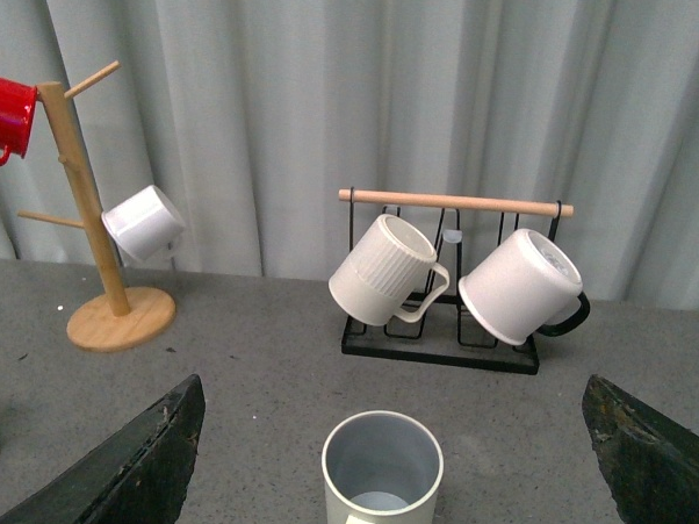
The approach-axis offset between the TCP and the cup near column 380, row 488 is 174 millimetres.
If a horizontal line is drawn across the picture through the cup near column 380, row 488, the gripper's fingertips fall above it.
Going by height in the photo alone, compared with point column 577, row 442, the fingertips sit higher.
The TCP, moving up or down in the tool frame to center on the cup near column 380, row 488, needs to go 275 millimetres down.
